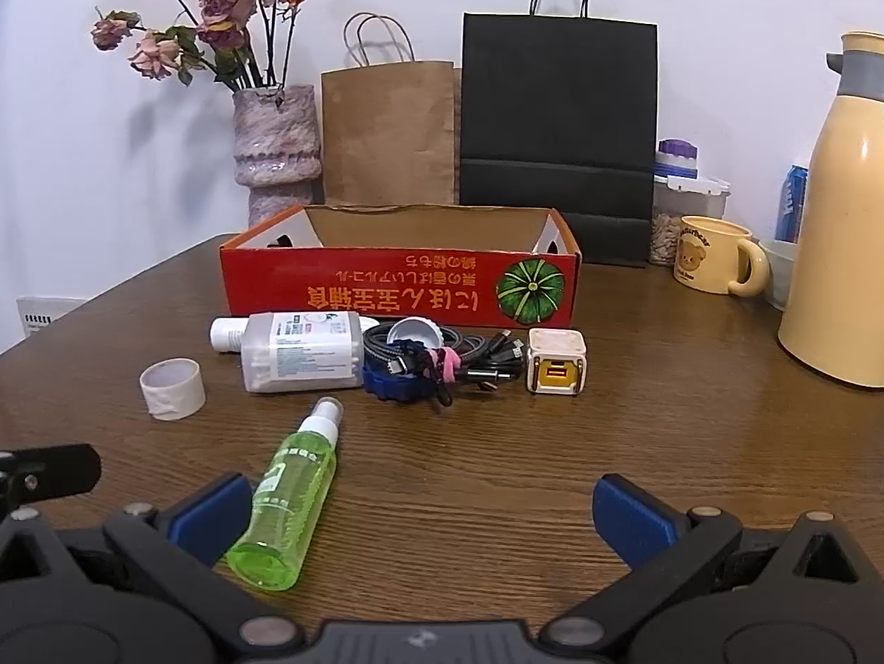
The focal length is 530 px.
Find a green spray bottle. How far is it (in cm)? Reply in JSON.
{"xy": [291, 495], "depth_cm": 22.3}
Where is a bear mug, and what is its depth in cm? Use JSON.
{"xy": [709, 263], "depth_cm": 54.8}
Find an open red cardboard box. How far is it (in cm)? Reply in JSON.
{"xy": [402, 284], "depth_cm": 45.2}
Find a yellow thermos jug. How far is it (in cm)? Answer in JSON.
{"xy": [863, 246], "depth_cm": 31.1}
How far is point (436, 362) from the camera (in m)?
0.328
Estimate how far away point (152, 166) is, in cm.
86.3
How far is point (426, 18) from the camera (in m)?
0.668
